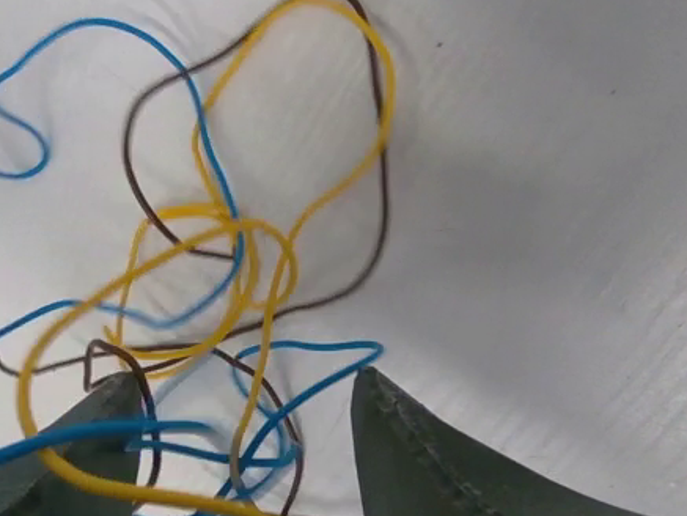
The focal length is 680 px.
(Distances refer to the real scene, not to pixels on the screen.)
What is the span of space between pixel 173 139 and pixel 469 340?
9.8 cm

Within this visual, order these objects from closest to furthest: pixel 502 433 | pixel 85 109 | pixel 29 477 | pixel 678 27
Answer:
pixel 29 477 < pixel 678 27 < pixel 502 433 < pixel 85 109

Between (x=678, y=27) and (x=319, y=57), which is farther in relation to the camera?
(x=319, y=57)

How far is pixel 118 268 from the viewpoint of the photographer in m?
0.205

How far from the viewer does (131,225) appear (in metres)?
0.201

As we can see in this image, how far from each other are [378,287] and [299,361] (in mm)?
32

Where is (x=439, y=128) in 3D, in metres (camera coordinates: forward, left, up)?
(0.167, -0.022, 0.030)

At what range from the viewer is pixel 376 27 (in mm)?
168

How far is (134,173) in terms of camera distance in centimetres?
19.8

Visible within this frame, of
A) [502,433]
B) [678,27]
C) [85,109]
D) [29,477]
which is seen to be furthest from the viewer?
[85,109]

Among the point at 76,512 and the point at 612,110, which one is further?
the point at 612,110

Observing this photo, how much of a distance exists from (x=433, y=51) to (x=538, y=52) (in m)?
0.023

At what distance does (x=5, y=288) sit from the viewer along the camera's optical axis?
22.4 cm

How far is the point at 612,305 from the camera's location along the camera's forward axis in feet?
0.523

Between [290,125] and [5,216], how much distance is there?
110mm

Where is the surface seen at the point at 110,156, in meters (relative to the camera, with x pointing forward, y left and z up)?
(0.200, 0.071, 0.031)

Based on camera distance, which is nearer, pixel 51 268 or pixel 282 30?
pixel 282 30

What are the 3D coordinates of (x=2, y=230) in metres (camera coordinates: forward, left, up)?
(0.220, 0.117, 0.010)

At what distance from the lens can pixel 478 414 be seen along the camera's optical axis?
17.3 cm

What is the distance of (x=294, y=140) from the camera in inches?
7.07

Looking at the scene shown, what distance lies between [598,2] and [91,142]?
140mm

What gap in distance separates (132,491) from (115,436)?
1.9 centimetres

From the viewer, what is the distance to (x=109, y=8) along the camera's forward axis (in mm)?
194
